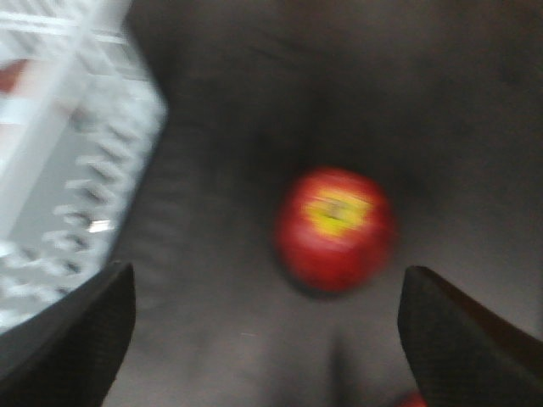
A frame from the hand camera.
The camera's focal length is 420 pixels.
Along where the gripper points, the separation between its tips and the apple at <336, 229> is 10.7 cm.
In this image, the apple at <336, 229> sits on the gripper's right.
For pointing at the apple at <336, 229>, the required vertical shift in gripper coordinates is down.
